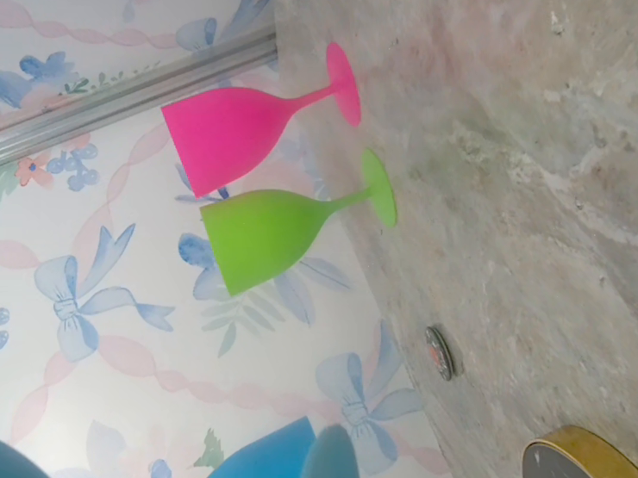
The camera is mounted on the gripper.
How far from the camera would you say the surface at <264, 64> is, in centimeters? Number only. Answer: 88.0
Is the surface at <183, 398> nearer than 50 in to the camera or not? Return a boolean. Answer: true
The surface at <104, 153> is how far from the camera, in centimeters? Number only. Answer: 84.2
